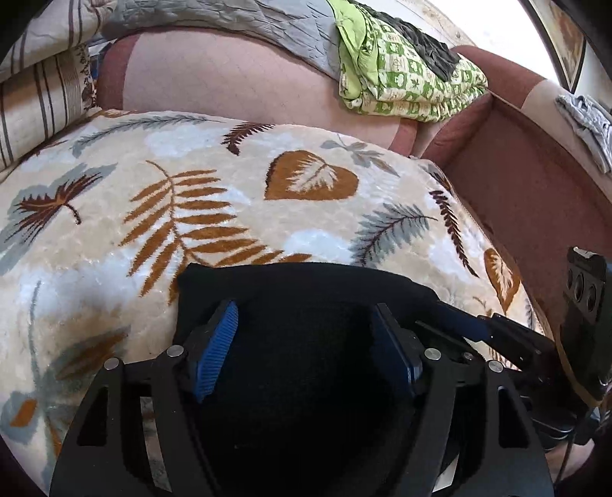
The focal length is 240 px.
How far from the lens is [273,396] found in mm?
102

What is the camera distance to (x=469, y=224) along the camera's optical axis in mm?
382

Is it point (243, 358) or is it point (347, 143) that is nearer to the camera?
point (243, 358)

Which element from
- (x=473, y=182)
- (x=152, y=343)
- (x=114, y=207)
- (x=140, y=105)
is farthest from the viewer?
(x=473, y=182)

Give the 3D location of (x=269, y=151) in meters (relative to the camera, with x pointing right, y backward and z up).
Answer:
(-0.045, -0.296, 0.132)

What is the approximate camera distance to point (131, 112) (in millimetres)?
280

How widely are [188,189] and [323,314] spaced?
164mm

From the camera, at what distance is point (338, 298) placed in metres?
0.135

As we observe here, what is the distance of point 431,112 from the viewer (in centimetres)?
45.5

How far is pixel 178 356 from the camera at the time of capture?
70 millimetres

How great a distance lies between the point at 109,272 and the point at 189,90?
1.273 ft

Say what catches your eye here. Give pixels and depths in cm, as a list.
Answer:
- leaf-patterned blanket [214,153]: 24.9 cm
- pants [306,298]: 13.3 cm

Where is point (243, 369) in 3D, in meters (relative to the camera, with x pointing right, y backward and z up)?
(-0.031, -0.108, -0.062)

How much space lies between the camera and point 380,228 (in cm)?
26.1

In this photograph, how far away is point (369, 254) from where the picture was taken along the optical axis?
0.223m

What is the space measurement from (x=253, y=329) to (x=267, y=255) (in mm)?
69

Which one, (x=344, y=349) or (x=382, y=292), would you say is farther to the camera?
(x=382, y=292)

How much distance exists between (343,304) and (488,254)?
39.4 cm
